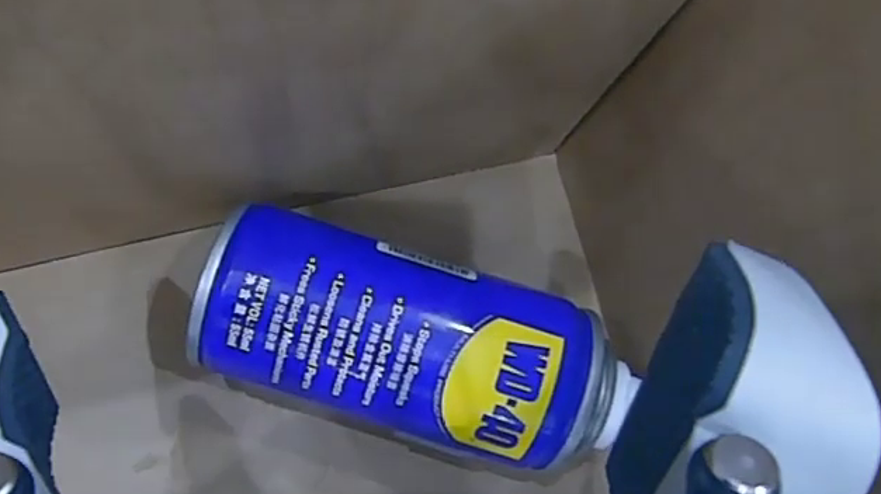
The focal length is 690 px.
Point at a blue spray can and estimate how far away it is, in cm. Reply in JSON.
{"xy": [401, 361], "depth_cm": 15.3}
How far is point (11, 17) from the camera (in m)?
0.09
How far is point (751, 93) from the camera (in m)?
0.12
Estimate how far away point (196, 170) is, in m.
0.16
